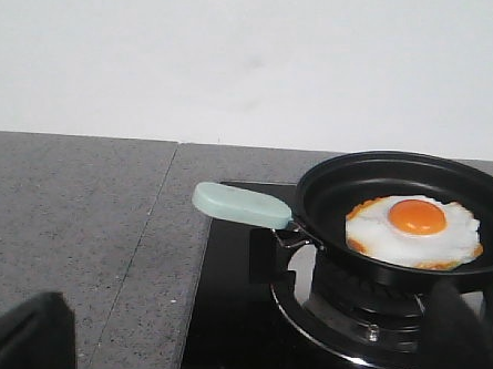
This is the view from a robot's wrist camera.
I'd like the distance from the camera to the black frying pan.
a: 672 mm b: 452 mm
Answer: b: 452 mm
the depth at the pale green handle?
a: 192 mm b: 321 mm
Answer: b: 321 mm
camera to the egg distance pls
a: 2763 mm b: 735 mm c: 379 mm d: 1425 mm
Answer: c: 379 mm
What's the end-to-end length of the pale green handle?
a: 44 mm b: 64 mm c: 130 mm d: 91 mm
Answer: b: 64 mm
